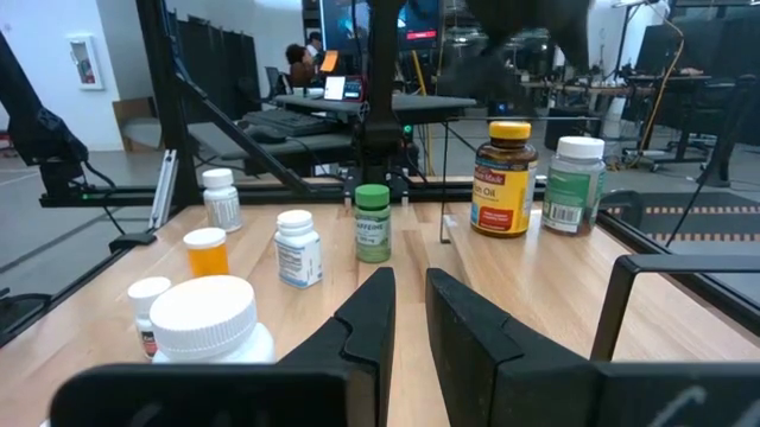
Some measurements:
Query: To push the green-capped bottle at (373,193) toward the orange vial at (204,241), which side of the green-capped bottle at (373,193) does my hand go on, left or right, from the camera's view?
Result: right
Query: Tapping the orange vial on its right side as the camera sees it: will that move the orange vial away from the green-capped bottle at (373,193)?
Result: yes
